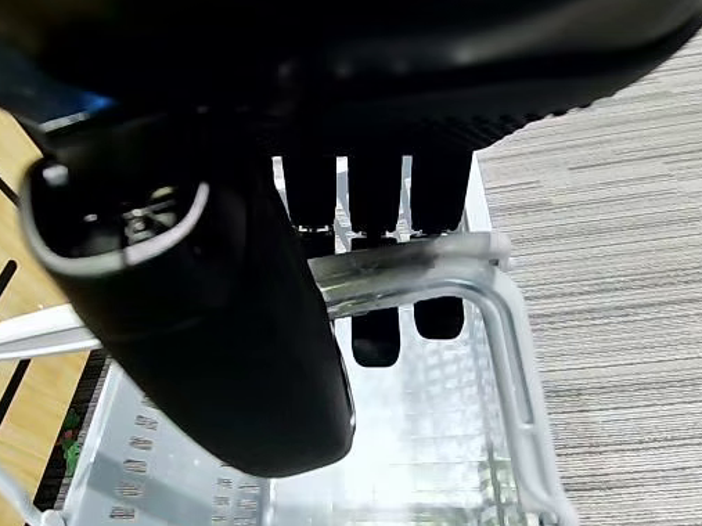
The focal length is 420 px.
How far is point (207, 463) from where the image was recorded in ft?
0.987

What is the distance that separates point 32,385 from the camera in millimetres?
586

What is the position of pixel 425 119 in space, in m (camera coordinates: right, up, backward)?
(0.011, 0.021, -0.063)

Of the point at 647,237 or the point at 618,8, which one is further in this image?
the point at 647,237

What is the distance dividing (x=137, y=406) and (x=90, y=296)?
0.808 ft

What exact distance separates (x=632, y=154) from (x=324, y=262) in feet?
3.375

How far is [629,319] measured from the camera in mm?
665

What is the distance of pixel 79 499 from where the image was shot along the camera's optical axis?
22.4 cm

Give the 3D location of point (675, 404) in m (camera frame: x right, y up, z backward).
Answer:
(0.440, -0.193, -0.569)

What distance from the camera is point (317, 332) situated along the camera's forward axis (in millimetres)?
78

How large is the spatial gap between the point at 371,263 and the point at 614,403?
2.093 ft

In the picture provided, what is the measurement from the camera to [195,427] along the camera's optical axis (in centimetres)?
7.8

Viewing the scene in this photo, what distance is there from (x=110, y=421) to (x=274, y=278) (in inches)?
9.70

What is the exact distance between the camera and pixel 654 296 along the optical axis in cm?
68.3

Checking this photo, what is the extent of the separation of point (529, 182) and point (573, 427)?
1.725ft

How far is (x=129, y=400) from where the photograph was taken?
0.843 feet

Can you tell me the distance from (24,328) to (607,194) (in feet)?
3.115

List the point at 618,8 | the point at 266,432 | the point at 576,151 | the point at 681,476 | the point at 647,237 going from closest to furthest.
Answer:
the point at 618,8 → the point at 266,432 → the point at 681,476 → the point at 647,237 → the point at 576,151

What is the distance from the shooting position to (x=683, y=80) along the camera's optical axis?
40.38 inches

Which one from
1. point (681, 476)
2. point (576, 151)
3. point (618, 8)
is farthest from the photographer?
point (576, 151)

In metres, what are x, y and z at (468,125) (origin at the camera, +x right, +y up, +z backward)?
(0.018, 0.021, -0.066)

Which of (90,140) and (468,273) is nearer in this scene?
(90,140)
